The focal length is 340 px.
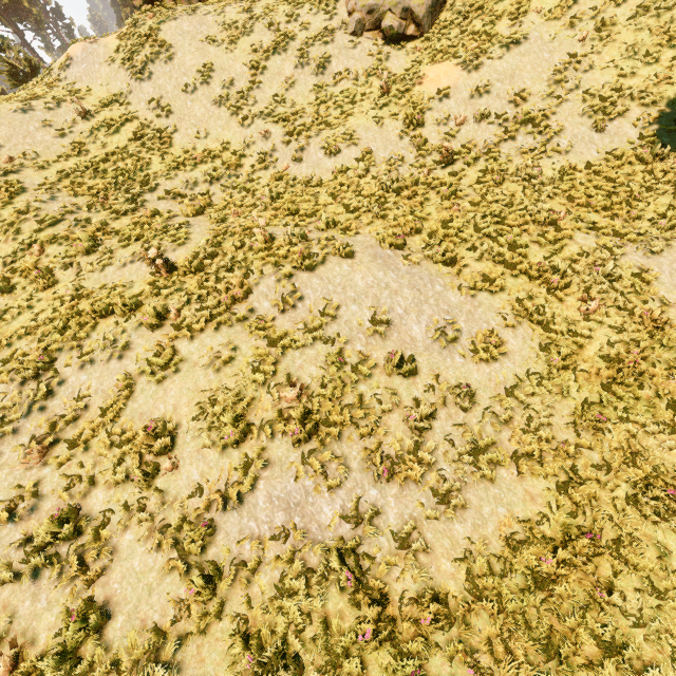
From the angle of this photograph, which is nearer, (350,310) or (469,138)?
(350,310)

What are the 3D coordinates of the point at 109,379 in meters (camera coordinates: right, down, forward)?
(-4.83, 0.88, 7.14)

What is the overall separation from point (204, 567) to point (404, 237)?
814 cm

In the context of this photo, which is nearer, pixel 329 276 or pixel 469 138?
pixel 329 276

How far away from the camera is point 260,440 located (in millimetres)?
6004

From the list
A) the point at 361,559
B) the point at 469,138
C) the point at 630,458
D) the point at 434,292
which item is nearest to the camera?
the point at 361,559

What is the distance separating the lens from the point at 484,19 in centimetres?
1305

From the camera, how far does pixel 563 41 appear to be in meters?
12.0

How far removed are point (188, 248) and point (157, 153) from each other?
651cm

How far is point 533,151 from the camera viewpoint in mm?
11141

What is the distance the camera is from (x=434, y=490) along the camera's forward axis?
5812mm

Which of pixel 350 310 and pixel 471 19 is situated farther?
pixel 471 19

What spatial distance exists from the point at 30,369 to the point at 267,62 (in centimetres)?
1448

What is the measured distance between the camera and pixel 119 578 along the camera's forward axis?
5.16 m

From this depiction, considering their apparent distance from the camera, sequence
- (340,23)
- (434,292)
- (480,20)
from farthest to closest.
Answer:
1. (340,23)
2. (480,20)
3. (434,292)

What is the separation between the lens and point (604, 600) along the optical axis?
4934 mm

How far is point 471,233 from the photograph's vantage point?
9086 millimetres

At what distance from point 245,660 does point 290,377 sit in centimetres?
416

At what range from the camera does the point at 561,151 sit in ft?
35.7

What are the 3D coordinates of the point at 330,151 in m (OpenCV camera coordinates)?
(-0.28, -6.69, 12.12)

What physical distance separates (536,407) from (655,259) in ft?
17.9

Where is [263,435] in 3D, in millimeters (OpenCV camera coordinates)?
(-1336, 1752, 6062)

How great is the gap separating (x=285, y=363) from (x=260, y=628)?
13.6ft
